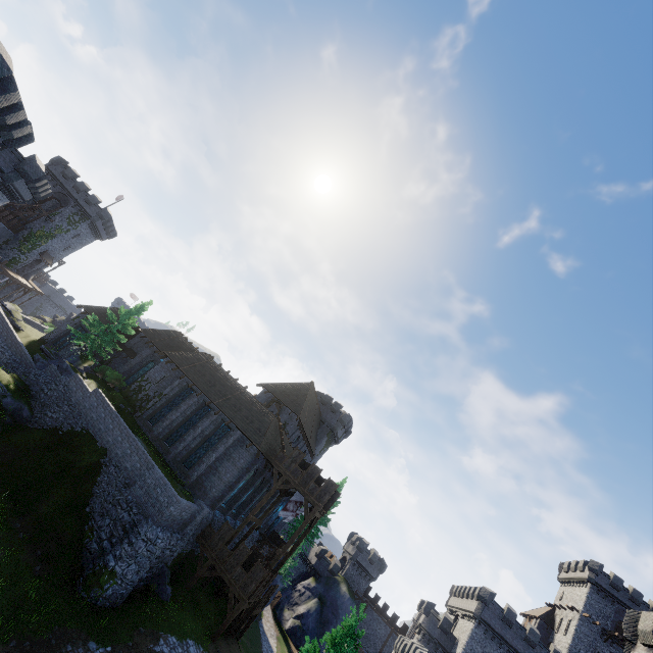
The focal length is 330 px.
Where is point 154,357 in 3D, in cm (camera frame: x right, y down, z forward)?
(-2075, 376, 3941)

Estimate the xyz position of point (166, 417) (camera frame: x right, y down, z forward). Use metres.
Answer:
(-15.12, 8.64, 30.91)

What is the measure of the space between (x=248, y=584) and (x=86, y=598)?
415 inches

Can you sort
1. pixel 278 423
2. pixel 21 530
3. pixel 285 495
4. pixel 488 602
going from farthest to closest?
pixel 488 602 > pixel 278 423 > pixel 285 495 > pixel 21 530

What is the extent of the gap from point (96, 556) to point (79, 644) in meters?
4.76

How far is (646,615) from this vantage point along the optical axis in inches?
830

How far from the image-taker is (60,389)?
28.5 m

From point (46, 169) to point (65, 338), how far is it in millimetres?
34410

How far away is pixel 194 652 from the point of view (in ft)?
65.5

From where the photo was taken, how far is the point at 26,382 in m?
29.0

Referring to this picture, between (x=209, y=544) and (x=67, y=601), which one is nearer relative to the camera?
(x=67, y=601)

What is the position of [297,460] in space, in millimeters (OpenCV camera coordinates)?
(-2620, 12091, 29422)

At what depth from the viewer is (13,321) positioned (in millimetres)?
37281

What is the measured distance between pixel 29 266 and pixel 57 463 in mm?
50822

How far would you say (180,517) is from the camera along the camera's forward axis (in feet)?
76.0

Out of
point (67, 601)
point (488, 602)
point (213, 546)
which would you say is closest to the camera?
point (67, 601)

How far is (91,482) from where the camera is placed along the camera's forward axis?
23141 mm

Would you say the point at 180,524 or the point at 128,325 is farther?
the point at 128,325

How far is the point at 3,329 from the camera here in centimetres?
3391

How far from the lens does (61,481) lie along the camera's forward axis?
2252 cm

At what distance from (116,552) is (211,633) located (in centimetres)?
990

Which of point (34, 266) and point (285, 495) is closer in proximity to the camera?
point (285, 495)

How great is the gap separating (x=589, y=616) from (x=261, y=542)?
4897 cm
